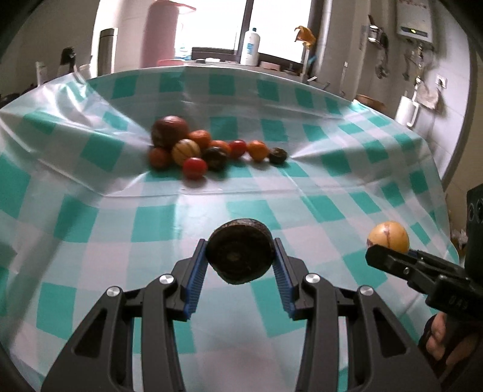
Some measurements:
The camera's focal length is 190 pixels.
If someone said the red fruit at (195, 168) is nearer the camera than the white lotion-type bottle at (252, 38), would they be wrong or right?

Right.

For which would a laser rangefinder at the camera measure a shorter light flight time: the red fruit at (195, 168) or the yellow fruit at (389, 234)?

The yellow fruit.

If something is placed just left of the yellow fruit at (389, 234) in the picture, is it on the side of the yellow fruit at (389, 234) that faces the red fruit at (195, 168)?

Yes.

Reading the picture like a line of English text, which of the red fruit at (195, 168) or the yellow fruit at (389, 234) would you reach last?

The yellow fruit.

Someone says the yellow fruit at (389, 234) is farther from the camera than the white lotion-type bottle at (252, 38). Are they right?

No.

